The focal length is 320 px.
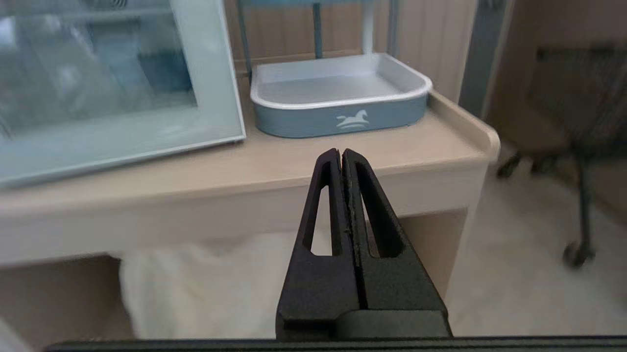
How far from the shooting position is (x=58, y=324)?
66.1 centimetres

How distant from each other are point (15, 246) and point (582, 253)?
183.2cm

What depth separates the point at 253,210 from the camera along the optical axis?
0.47m

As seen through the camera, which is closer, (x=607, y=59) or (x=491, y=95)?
(x=607, y=59)

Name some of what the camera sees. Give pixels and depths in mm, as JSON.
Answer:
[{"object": "door", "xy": [122, 98], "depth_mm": 446}, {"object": "wheeled chair", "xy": [578, 147], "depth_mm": 1429}]

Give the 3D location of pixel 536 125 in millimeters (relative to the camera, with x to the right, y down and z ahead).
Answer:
(1333, -304, 1924)

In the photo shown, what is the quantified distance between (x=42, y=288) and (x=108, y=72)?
1.630ft

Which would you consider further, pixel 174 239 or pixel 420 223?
pixel 420 223

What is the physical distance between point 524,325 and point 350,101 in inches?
47.19

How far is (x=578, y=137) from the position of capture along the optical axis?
57.23 inches

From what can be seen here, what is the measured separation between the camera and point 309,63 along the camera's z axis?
79.3cm

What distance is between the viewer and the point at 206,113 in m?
0.49

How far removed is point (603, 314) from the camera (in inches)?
48.16

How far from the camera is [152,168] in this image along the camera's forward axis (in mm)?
489

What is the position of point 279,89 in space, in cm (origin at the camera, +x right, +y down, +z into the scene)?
(-8.4, -20.2, 74.8)

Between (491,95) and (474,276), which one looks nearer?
(474,276)

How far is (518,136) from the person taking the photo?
82.01 inches

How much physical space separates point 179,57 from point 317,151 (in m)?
0.24
